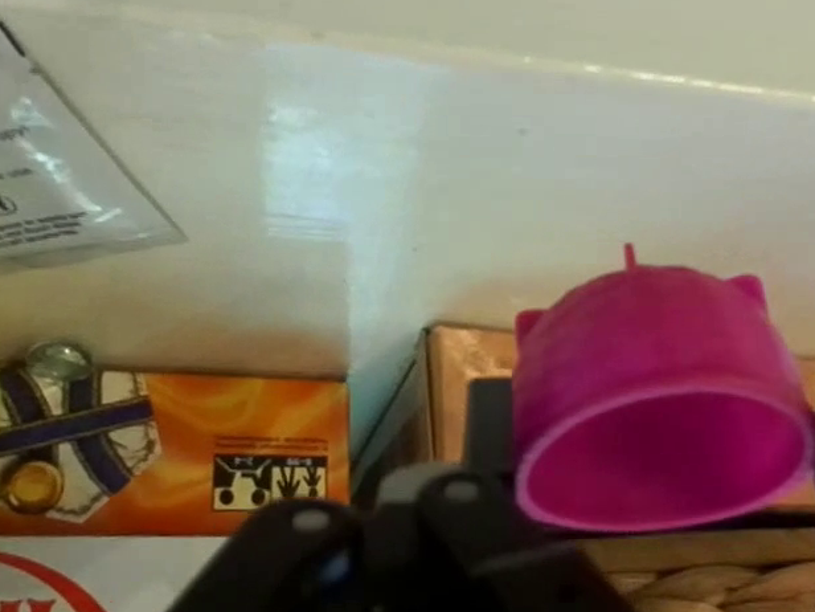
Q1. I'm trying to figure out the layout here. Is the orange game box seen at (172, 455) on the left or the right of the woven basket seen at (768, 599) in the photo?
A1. left

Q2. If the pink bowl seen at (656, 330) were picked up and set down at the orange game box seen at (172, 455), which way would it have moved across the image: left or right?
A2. left

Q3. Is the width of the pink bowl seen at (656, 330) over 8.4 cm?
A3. no

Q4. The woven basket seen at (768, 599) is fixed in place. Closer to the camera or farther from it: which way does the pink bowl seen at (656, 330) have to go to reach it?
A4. farther

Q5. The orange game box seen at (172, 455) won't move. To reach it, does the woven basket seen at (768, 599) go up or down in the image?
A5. up

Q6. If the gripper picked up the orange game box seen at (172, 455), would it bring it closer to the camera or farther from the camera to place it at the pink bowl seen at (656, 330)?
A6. closer

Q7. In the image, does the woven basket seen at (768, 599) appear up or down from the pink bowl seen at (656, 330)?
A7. down

